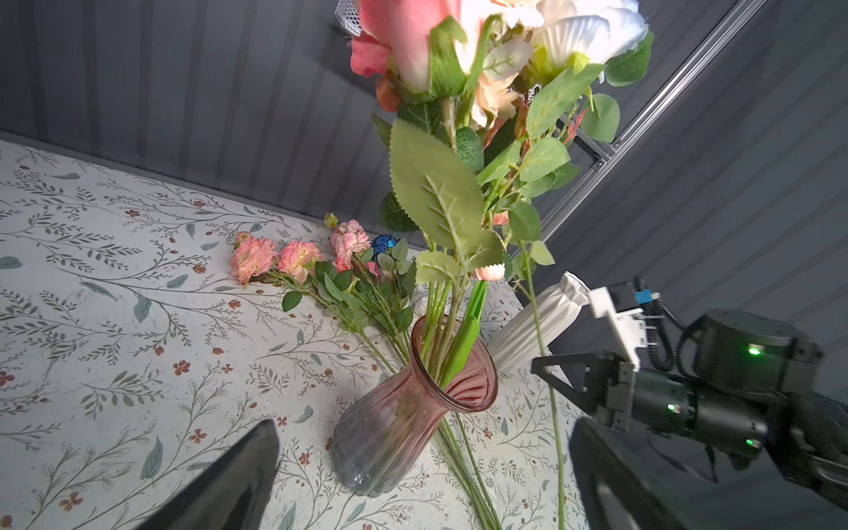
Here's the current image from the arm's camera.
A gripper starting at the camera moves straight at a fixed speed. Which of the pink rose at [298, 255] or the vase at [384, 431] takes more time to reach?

The pink rose.

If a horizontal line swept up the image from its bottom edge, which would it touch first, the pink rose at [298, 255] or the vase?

The vase.

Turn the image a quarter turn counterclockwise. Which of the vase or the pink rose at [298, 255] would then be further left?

The pink rose.

